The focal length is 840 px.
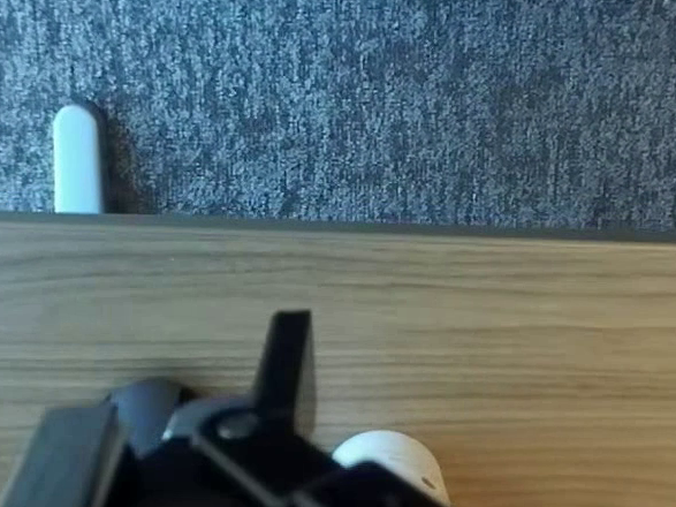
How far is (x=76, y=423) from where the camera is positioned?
115 mm

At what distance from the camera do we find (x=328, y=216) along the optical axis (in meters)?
1.188

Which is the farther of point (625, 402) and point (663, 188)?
point (663, 188)

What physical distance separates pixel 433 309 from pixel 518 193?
0.784 meters

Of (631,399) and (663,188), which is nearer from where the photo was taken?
(631,399)

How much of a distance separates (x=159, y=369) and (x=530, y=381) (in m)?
0.182

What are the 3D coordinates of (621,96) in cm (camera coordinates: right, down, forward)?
(37.7, -21.0, 110.1)

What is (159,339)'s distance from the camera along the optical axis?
41.8 centimetres

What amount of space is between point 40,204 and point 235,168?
0.289 metres

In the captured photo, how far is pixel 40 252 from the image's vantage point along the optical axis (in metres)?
0.413

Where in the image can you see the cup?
(395,459)

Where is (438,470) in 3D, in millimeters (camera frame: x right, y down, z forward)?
(50, 108, 417)

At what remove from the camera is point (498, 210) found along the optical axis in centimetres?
116.1

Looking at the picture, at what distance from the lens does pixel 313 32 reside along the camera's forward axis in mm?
1115

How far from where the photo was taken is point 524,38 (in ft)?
3.583

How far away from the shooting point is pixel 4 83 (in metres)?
1.181

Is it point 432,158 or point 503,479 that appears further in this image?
point 432,158

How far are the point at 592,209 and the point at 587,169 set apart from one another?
5.6cm
